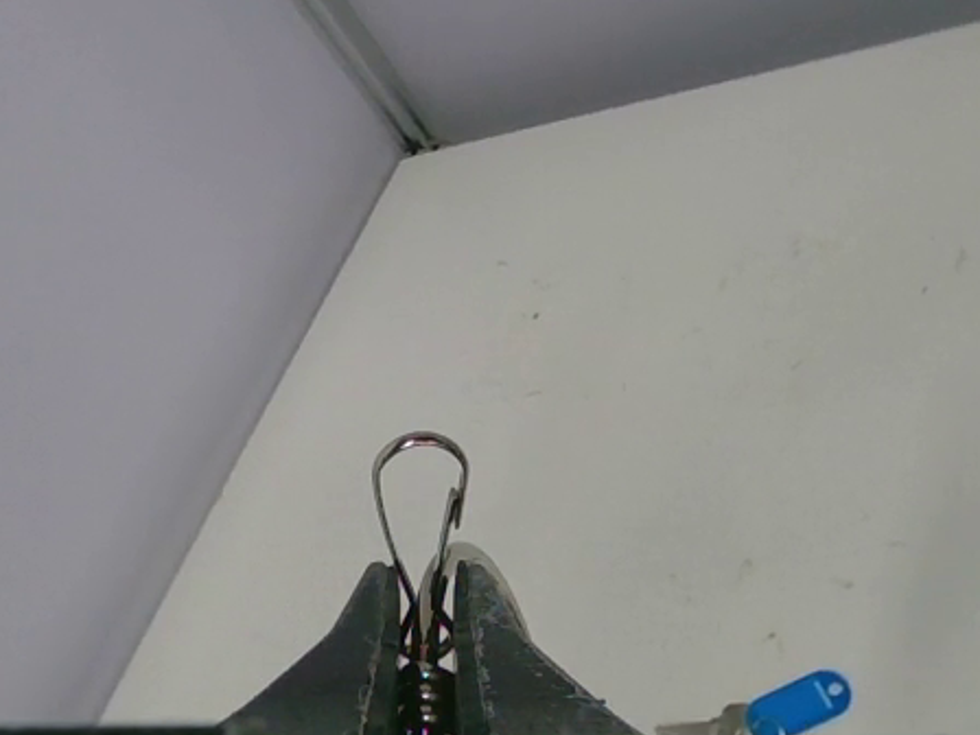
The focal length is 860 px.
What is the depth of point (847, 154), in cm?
55.1
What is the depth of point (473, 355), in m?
0.654
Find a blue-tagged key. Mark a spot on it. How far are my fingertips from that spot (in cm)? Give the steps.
Where the fingertips would meet: pixel (439, 583), depth ≈ 14.9 cm
Blue-tagged key: pixel (810, 701), depth ≈ 38.7 cm
Ahead = object depth - fingertip depth = 38.7 - 14.9 = 23.8 cm
Right of the fingertips ≈ 16.9 cm
Down from the fingertips ≈ 8.3 cm
Straight-line distance = √(ahead² + right² + down²) = √(23.8² + 16.9² + 8.3²) = 30.3 cm
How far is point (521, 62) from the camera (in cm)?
79.8
